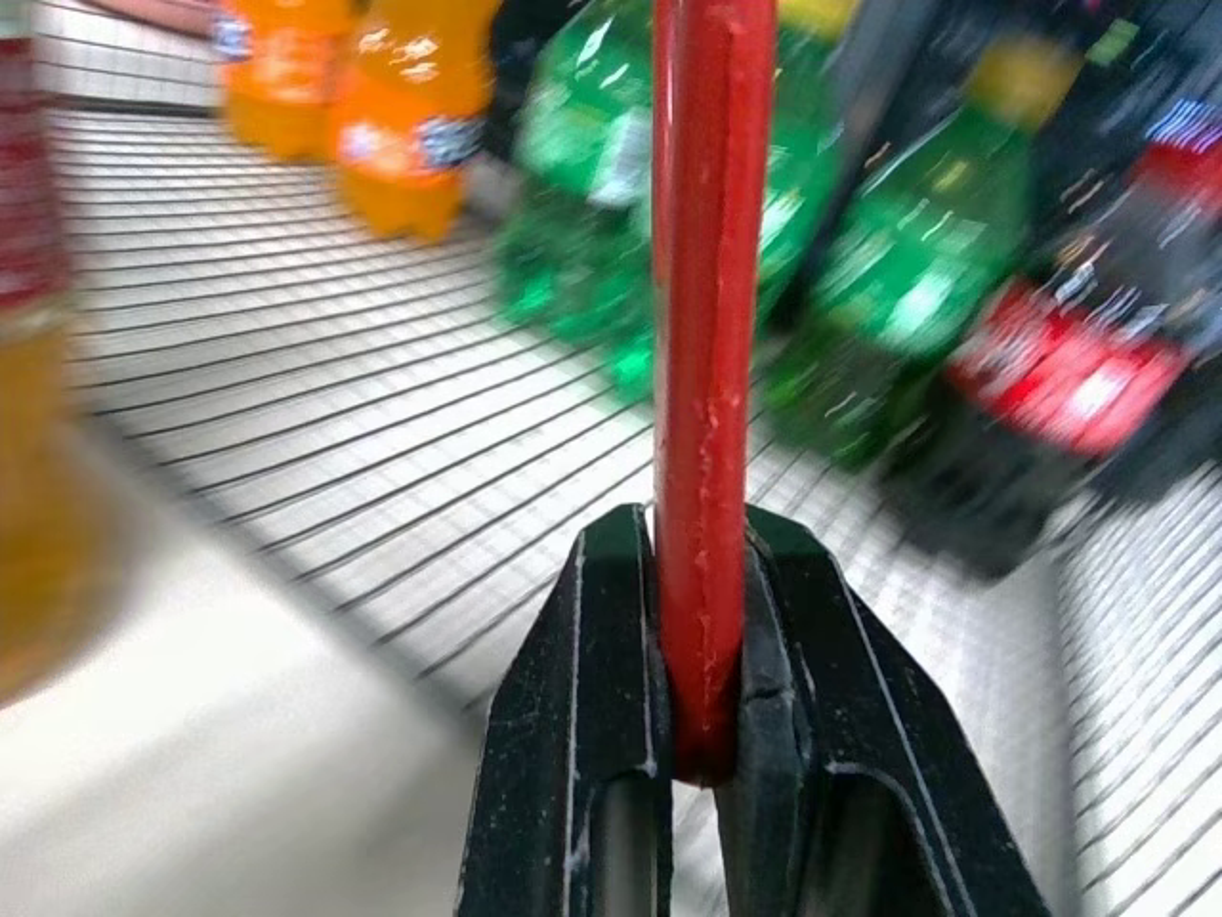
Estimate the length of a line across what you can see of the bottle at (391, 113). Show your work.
Actual size ≈ 6.3 cm
Edge pixels: (335, 107), (481, 123)
Size in pixels = √((481 − 335)² + (123 − 107)²) = 147 px
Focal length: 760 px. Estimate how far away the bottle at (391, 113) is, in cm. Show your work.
Depth = focal length × actual size ÷ size in pixels = 760 × 6.3 ÷ 147 = 32.6 cm
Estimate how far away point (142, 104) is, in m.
0.376
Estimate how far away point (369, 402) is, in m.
0.243
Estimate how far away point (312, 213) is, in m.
0.349
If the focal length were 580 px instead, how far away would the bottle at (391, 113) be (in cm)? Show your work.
Depth = focal length × actual size ÷ size in pixels = 580 × 6.3 ÷ 147 = 24.9 cm
